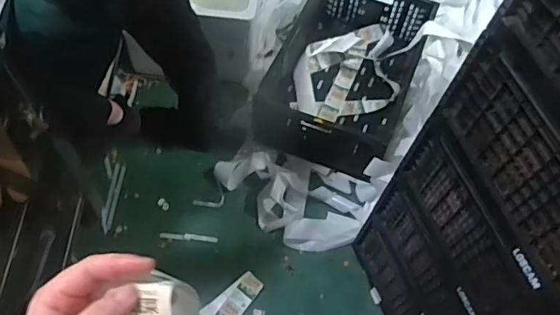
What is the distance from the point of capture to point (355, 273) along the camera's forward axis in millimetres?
1423

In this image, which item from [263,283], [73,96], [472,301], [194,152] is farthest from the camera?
[194,152]

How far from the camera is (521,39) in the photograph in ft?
2.148

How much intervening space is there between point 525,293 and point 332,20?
4.014 feet

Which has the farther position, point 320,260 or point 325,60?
point 325,60

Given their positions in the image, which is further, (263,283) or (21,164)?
(263,283)

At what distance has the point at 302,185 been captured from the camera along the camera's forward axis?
1.492 m

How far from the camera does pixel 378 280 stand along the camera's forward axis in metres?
1.347

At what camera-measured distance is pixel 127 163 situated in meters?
1.476

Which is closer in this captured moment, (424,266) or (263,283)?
(424,266)

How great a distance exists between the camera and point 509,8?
2.172 ft

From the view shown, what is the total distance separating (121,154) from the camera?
147.2 cm

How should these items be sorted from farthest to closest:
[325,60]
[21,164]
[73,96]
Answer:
1. [325,60]
2. [21,164]
3. [73,96]

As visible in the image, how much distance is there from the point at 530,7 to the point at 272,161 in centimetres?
95.5

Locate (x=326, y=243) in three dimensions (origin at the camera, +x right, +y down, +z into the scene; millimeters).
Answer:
(132, 245, 1444)

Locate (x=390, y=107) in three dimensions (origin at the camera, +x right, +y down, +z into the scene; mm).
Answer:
(355, -162, 1633)

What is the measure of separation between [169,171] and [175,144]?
0.269 ft

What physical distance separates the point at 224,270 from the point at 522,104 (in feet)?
3.043

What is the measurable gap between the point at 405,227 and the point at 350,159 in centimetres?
41.5

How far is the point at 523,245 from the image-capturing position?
76.1 centimetres

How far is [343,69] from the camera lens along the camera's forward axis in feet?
5.626

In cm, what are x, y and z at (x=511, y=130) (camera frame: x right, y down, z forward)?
(33.1, -3.9, 73.1)

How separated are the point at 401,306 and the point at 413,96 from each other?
0.668 meters
